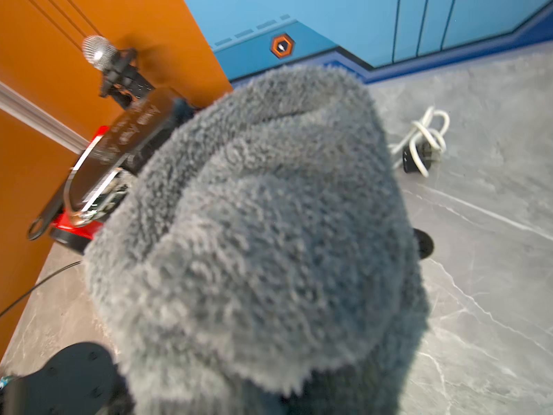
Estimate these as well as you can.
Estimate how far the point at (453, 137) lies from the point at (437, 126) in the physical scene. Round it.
around 1 inch

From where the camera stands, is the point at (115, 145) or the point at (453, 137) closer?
the point at (115, 145)

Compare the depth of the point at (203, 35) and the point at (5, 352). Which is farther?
the point at (5, 352)

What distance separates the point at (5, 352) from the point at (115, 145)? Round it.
around 29 inches

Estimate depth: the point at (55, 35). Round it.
around 17 inches

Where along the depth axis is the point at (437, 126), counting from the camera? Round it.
around 16 inches

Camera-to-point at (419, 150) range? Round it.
around 15 inches

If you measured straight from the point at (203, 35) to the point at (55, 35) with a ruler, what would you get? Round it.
around 13 inches

